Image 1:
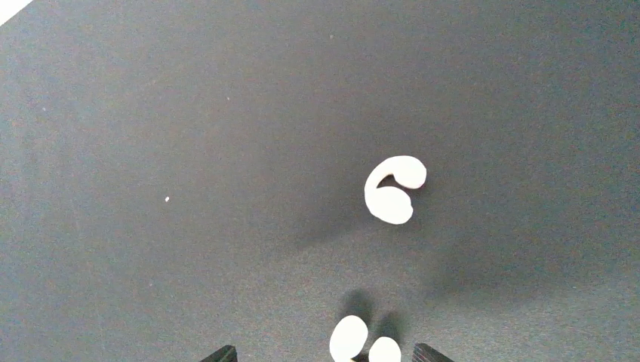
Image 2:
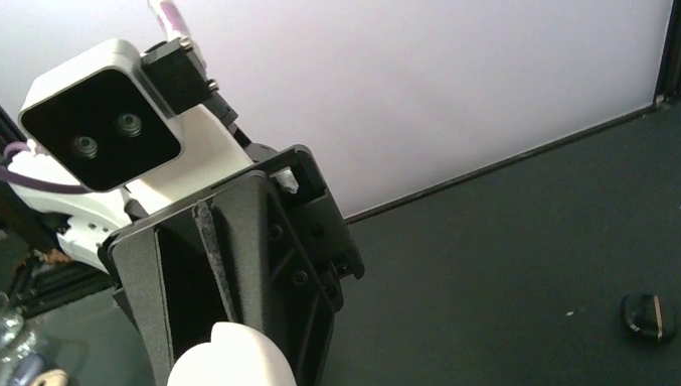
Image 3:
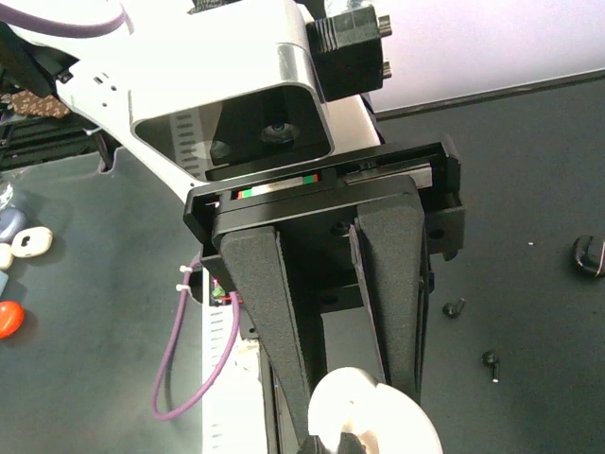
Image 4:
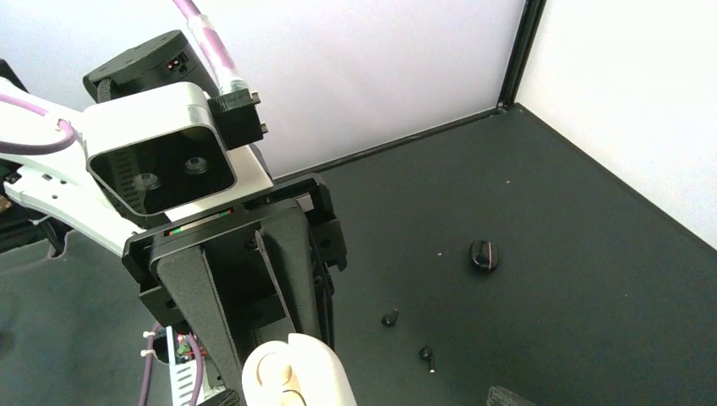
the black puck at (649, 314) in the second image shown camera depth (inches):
18.5
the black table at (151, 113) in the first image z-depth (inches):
7.9
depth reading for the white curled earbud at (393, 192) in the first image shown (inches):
5.3
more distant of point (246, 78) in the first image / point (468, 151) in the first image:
point (246, 78) in the first image
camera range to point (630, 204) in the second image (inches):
24.2
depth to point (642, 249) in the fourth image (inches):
23.6
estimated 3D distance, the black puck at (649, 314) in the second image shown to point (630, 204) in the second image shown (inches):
7.6
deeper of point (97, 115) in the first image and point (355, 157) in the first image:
point (97, 115) in the first image
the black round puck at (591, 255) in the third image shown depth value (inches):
18.9
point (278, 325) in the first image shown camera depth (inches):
5.9
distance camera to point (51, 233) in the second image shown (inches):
16.9
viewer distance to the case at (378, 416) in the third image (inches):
4.3
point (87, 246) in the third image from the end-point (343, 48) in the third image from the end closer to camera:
point (87, 246) in the third image from the end
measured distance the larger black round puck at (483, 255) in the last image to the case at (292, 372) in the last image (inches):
19.8
